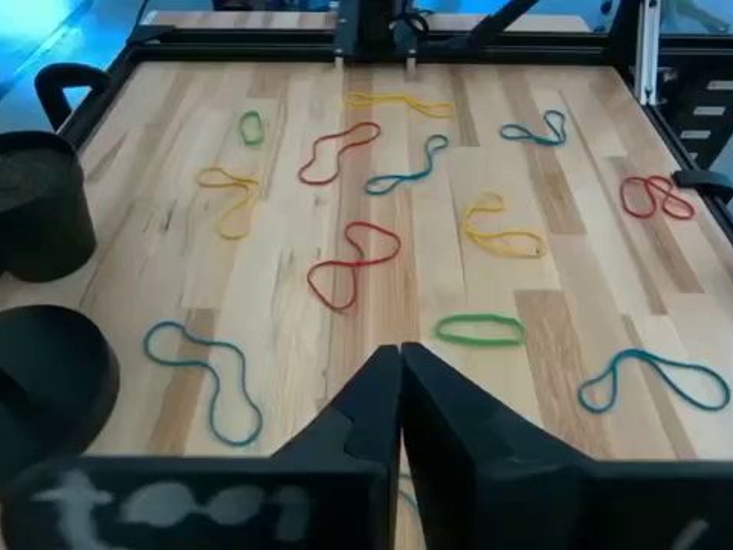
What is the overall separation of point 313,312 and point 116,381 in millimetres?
166

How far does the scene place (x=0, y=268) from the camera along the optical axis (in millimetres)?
456

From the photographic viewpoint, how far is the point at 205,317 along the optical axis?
16.92 inches

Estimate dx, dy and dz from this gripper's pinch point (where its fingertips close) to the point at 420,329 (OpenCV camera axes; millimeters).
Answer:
(38, 27, 316)

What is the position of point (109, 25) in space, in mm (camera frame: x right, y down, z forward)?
(-1324, -1283, 2507)

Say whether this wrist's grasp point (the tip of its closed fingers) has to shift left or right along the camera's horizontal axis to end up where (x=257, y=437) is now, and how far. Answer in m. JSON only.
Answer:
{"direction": "left", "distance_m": 0.089}

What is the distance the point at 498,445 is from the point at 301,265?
0.419m

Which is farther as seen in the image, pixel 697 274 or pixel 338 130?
pixel 338 130

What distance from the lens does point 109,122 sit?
62.7 cm

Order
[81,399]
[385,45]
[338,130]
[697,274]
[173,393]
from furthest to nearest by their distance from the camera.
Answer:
[385,45], [338,130], [697,274], [173,393], [81,399]

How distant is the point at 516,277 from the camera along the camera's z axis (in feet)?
1.529

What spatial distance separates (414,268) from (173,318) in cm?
22.3

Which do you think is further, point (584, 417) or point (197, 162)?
point (197, 162)

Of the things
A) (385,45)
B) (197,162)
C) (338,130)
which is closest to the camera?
(197,162)

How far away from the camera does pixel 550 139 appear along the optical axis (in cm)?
61.7

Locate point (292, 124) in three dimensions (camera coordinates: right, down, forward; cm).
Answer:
(-9.5, -19.2, 63.2)

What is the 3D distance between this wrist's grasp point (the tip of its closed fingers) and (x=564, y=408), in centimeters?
31.4

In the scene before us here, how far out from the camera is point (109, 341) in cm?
41.1

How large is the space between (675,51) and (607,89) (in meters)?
0.132

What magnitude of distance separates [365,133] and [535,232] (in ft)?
0.811

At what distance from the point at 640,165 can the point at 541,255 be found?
21.1 centimetres

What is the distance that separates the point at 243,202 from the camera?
53.1 cm

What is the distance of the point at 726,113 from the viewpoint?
0.791 meters

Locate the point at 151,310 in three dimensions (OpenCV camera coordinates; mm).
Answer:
(-190, 32, 434)

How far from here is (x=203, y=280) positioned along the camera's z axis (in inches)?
18.03

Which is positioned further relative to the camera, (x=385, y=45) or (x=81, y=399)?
(x=385, y=45)

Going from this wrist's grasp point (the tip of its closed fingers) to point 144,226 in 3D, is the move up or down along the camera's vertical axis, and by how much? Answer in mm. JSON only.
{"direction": "up", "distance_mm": 69}
